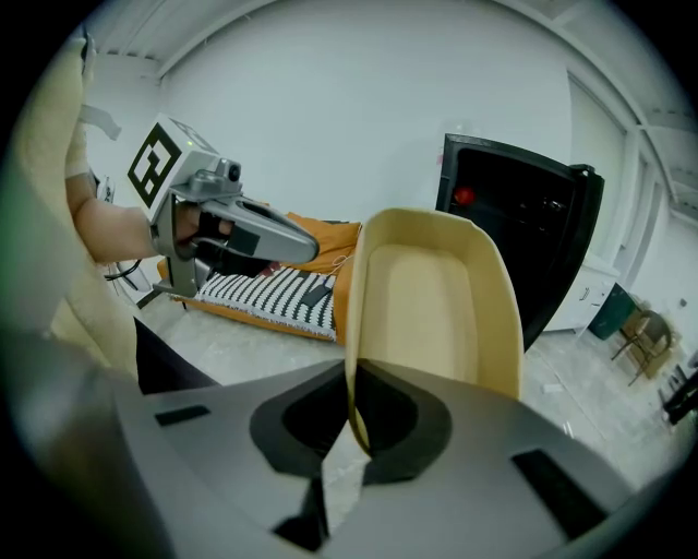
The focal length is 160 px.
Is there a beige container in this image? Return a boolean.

True

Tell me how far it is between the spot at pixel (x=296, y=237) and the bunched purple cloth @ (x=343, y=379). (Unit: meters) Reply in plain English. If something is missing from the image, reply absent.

absent

